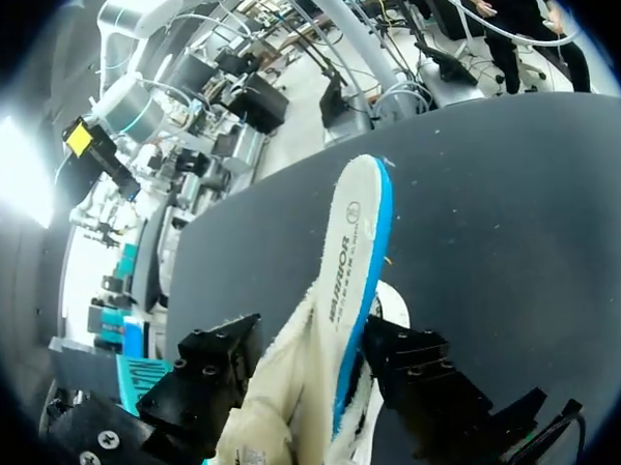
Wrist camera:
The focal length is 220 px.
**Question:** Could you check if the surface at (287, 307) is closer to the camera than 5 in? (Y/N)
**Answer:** N.

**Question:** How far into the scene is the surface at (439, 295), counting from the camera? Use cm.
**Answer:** About 13.7 cm.

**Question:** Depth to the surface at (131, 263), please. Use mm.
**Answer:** About 1996 mm.

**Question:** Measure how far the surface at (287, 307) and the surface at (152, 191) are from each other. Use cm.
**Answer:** About 422.0 cm.

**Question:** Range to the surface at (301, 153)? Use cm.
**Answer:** About 158.6 cm.

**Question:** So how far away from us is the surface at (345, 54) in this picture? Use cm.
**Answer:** About 180.8 cm.

